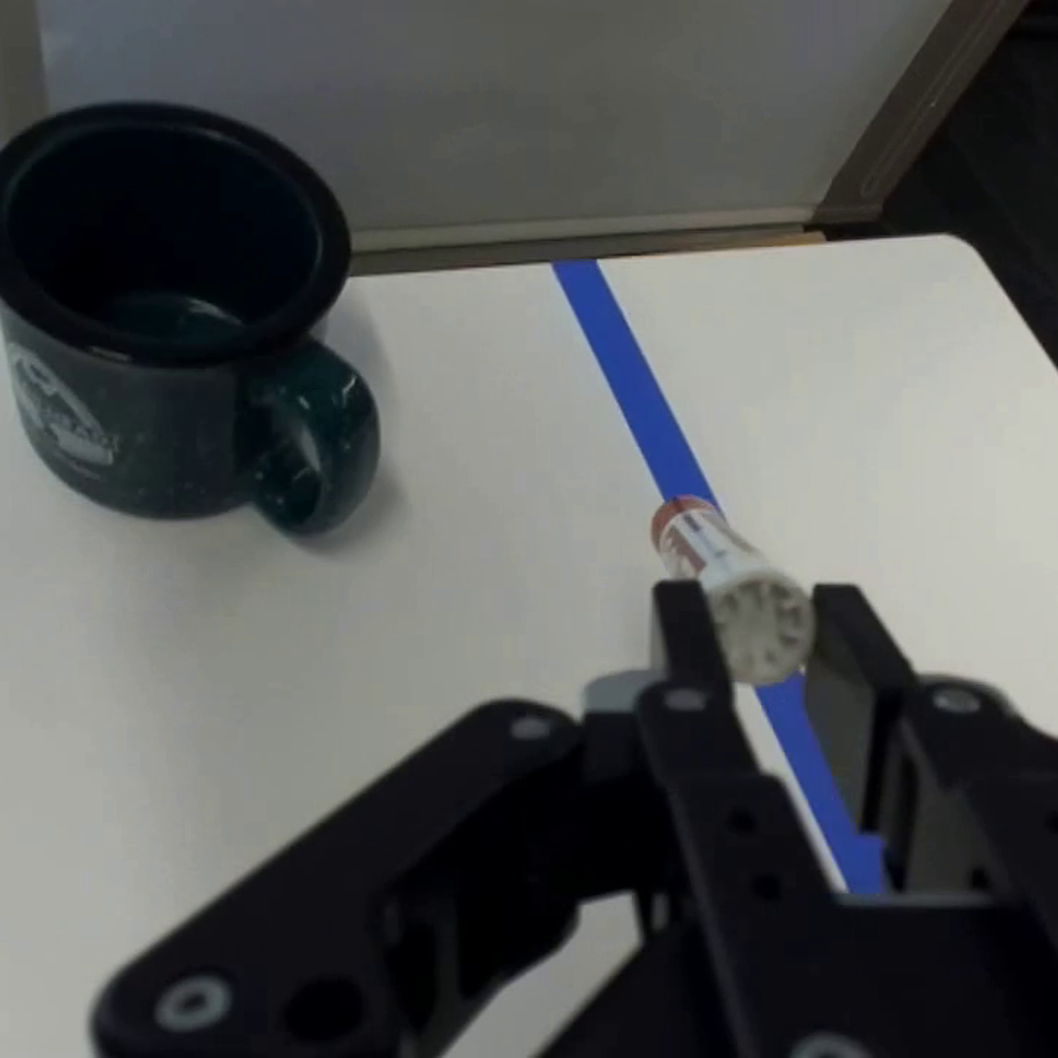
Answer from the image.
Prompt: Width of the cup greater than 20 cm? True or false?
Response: False

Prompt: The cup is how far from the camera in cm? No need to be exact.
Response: 35

